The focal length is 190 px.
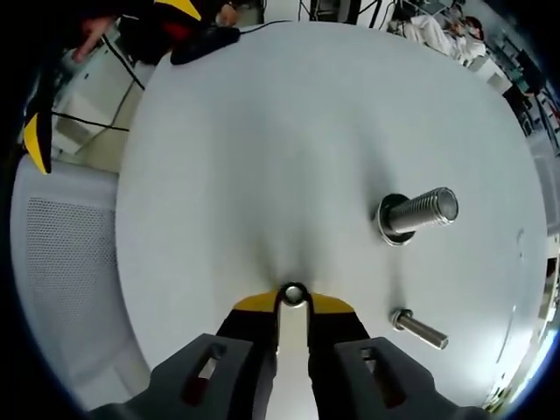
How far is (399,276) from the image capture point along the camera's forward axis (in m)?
0.123

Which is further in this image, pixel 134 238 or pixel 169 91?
pixel 169 91

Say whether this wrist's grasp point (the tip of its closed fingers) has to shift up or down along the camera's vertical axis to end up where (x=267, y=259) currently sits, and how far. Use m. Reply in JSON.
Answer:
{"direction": "up", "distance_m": 0.029}

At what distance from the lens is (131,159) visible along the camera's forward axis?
0.489 feet

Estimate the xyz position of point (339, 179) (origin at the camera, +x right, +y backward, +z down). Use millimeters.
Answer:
(41, -138, -26)

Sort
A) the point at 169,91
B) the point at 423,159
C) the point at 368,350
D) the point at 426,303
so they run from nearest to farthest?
the point at 368,350 → the point at 426,303 → the point at 423,159 → the point at 169,91

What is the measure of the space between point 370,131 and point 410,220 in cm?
9.7

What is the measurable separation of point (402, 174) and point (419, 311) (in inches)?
4.87

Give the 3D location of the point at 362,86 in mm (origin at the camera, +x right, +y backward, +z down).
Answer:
(83, -156, -140)

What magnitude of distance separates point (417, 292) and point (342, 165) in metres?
0.128

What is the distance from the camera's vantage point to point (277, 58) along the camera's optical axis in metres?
0.166

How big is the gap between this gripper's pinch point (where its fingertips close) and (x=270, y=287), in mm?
18

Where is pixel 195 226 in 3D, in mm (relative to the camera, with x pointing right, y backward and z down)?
(-72, -134, 10)

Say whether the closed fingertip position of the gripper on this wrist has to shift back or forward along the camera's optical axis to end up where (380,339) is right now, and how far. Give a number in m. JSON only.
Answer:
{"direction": "back", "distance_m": 0.071}

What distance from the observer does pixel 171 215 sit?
0.136 meters

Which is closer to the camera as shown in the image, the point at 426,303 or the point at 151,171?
the point at 426,303

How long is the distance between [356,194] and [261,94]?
5.14 inches

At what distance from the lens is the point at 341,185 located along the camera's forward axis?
0.137 m

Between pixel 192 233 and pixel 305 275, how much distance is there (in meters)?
0.093

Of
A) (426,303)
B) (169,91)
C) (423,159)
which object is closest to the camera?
(426,303)

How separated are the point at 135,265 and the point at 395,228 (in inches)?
8.78

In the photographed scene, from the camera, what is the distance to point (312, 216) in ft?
0.438

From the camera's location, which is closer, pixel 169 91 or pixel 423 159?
pixel 423 159

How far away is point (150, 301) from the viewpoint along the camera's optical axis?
124mm

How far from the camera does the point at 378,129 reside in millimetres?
146

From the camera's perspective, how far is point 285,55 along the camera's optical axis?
0.167 metres

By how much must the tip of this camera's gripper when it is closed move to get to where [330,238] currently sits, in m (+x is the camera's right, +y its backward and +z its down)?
(0.027, -0.005, -0.044)
